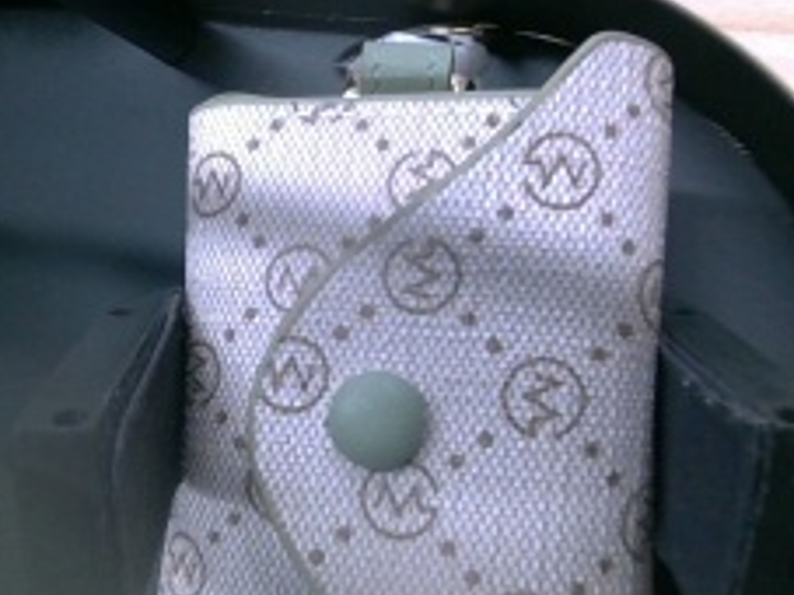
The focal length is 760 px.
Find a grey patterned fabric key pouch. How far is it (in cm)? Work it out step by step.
Location: (403, 558)
Edge pixels: (191, 368), (652, 385)
Span in the image = sqrt((652 - 191)^2 + (385 - 368)^2) = 461 px
Physical span: about 5.3 cm
Depth = focal length * physical span / span in the image = 760 * 5.3 / 461 = 8.7 cm
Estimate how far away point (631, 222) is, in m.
0.079
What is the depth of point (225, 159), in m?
0.092
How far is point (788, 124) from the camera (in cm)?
9.8
